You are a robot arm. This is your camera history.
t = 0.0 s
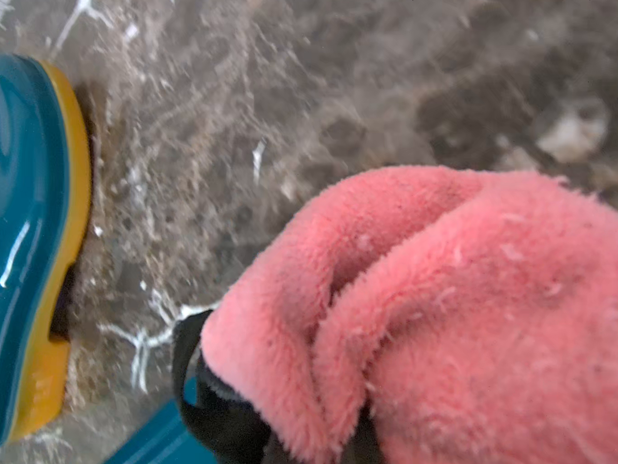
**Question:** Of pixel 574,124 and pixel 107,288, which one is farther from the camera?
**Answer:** pixel 107,288

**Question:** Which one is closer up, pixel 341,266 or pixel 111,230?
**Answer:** pixel 341,266

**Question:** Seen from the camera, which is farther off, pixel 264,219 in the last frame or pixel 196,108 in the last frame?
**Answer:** pixel 196,108 in the last frame

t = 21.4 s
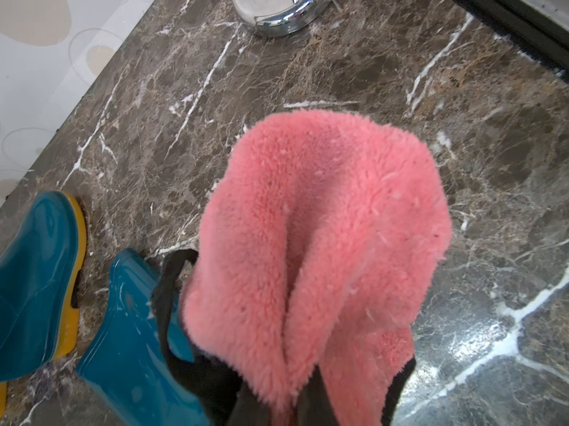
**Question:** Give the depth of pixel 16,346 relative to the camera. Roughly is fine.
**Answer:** about 311 millimeters

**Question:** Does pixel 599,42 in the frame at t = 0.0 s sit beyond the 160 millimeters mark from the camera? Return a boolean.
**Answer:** false

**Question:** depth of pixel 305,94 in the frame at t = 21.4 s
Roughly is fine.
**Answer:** about 274 millimeters

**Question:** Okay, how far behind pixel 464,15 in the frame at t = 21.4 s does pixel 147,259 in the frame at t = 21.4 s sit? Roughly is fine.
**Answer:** about 110 millimeters

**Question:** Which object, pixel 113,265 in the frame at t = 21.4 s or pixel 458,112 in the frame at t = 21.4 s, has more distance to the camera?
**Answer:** pixel 113,265 in the frame at t = 21.4 s

